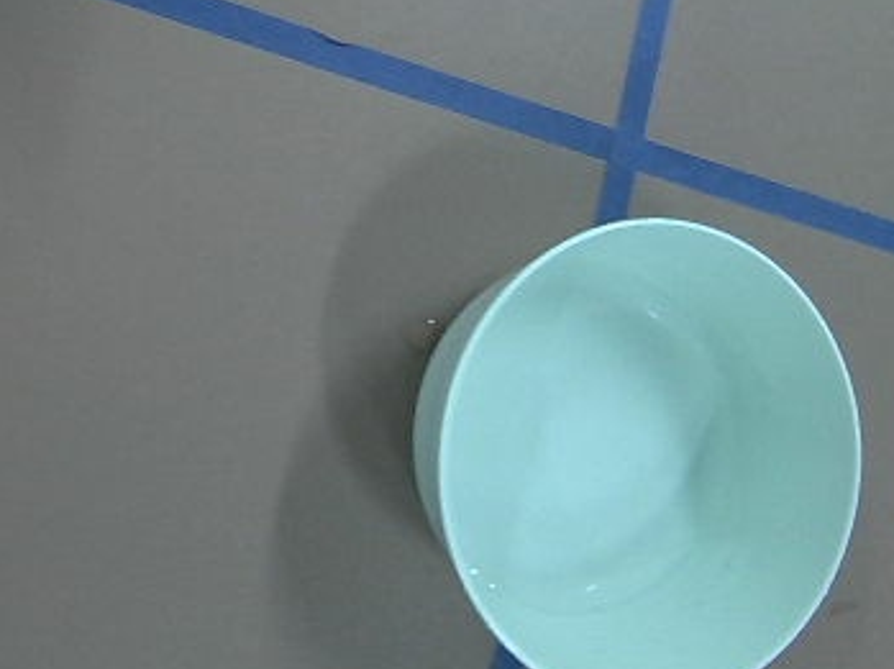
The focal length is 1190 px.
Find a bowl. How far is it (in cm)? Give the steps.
Position in the image: (641, 421)
Edge pixels: (455, 564), (844, 362)
Apparent size = √((844 - 455)² + (564 - 362)²) = 438 px
Physical size ≈ 11.5 cm
Depth = focal length × physical size / apparent size = 1190 × 11.5 / 438 = 31.2 cm
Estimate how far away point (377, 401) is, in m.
0.325
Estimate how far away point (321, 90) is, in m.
0.328
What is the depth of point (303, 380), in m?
0.320
